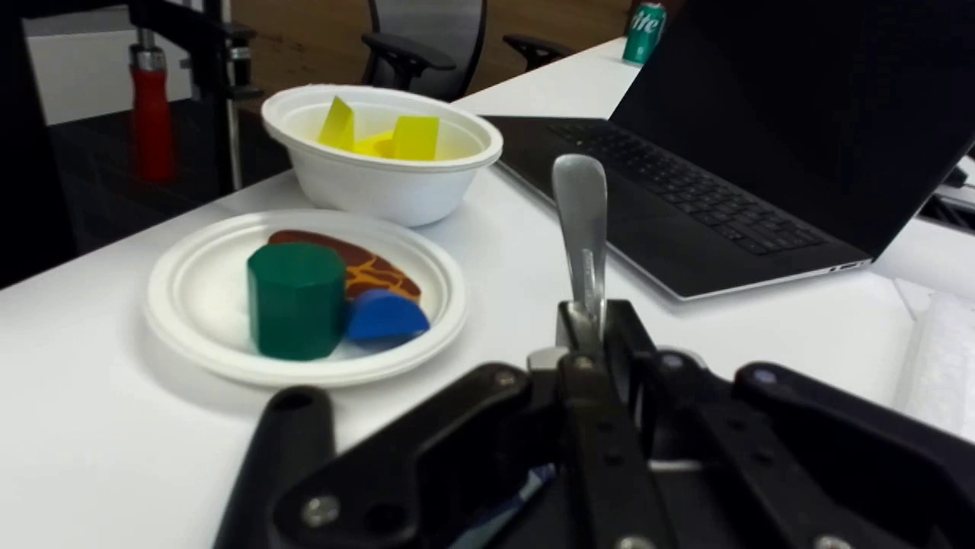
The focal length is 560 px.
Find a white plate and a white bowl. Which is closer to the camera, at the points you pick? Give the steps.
White plate: pixel (198, 279), depth ≈ 27.3 cm
White bowl: pixel (404, 191), depth ≈ 32.7 cm
Depths: 27.3 < 32.7
Closer: white plate
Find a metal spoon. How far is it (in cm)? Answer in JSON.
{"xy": [577, 168], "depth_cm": 18.2}
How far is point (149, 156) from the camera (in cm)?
40.1
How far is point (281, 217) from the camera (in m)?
0.32
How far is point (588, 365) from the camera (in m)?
0.13
